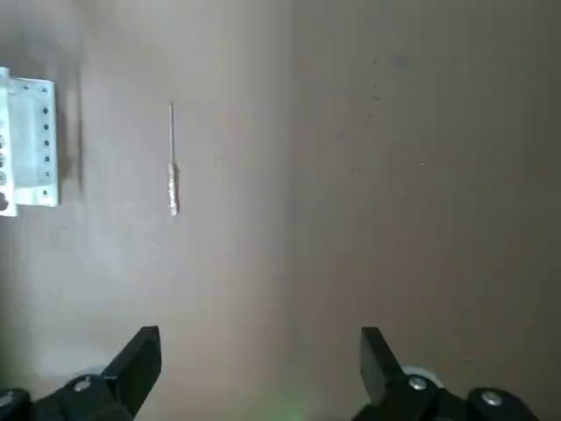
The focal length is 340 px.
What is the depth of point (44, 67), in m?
0.58
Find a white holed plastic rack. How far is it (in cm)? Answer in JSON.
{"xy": [28, 107], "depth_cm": 58.2}
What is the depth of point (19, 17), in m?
0.57
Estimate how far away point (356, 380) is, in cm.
64.6
